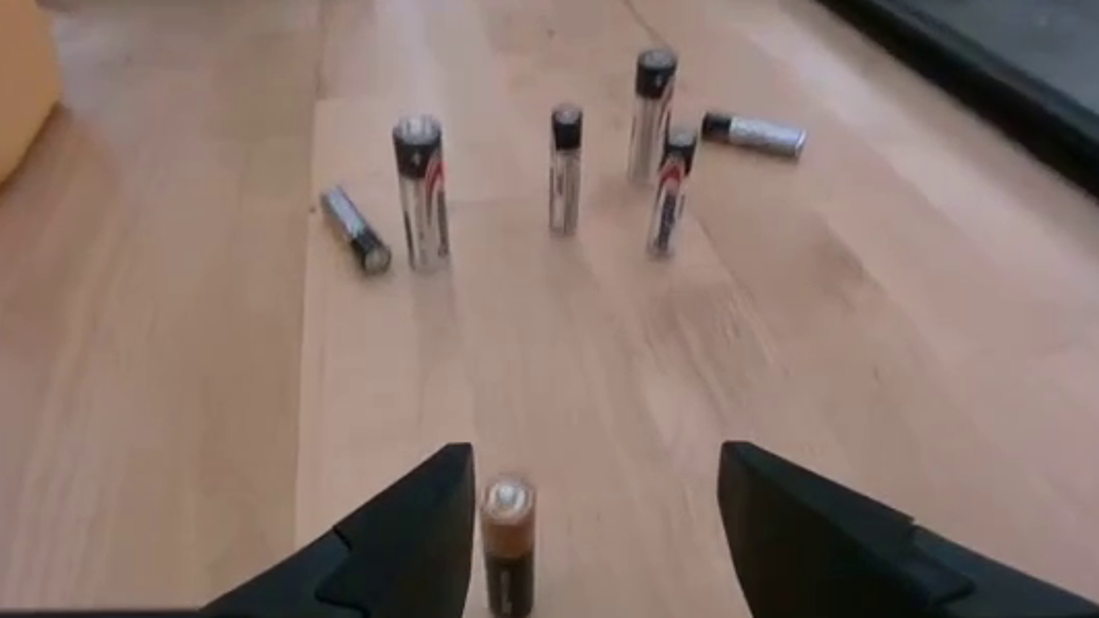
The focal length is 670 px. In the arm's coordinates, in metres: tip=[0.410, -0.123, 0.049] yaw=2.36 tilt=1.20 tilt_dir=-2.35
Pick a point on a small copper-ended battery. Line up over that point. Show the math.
Small copper-ended battery: pixel (511, 495)
Where the gripper would land: (581, 613)
Error right in the picture ≈ -0.014 m
Error up in the picture ≈ 0.000 m
Picture right, in the arm's axes = (cos(yaw), sin(yaw)) = (cos(2.36), sin(2.36)) = (-0.710, 0.704)
Picture up, in the arm's axes = (-sin(yaw), cos(yaw)) = (-0.704, -0.710)
Move = error right · picture right + error up · picture up = -0.014 · (-0.710, 0.704) + 0.000 · (-0.704, -0.710) = (0.010, -0.010) m
New position = tip + move = (0.410, -0.123) + (0.010, -0.010) = (0.420, -0.133) m
Distance to move = √(0.010² + (-0.010)²) = 0.014 m
Lined up before moving (within 0.02 m)? 0.014 < 0.02, so yes
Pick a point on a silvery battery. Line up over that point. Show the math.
Silvery battery: pixel (564, 120)
Where the gripper would land: (581, 613)
Error right in the picture ≈ -0.002 m
Error up in the picture ≈ 0.136 m
Picture right, in the arm's axes = (cos(yaw), sin(yaw)) = (cos(2.36), sin(2.36)) = (-0.710, 0.704)
Picture up, in the arm's axes = (-sin(yaw), cos(yaw)) = (-0.704, -0.710)
Move = error right · picture right + error up · picture up = -0.002 · (-0.710, 0.704) + 0.136 · (-0.704, -0.710) = (-0.094, -0.098) m
New position = tip + move = (0.410, -0.123) + (-0.094, -0.098) = (0.316, -0.221) m
Distance to move = √((-0.094)² + (-0.098)²) = 0.136 m
Lined up before moving (within 0.02 m)? 0.136 ≥ 0.02, so no
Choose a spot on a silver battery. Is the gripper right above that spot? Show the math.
Silver battery: pixel (771, 137)
Where the gripper would land: (581, 613)
Error right in the picture ≈ 0.088 m
Error up in the picture ≈ 0.197 m
Picture right, in the arm's axes = (cos(yaw), sin(yaw)) = (cos(2.36), sin(2.36)) = (-0.710, 0.704)
Picture up, in the arm's axes = (-sin(yaw), cos(yaw)) = (-0.704, -0.710)
Move = error right · picture right + error up · picture up = 0.088 · (-0.710, 0.704) + 0.197 · (-0.704, -0.710) = (-0.201, -0.078) m
New position = tip + move = (0.410, -0.123) + (-0.201, -0.078) = (0.209, -0.201) m
Distance to move = √((-0.201)² + (-0.078)²) = 0.216 m
Lined up (within 0.02 m)? 0.216 ≥ 0.02, so no
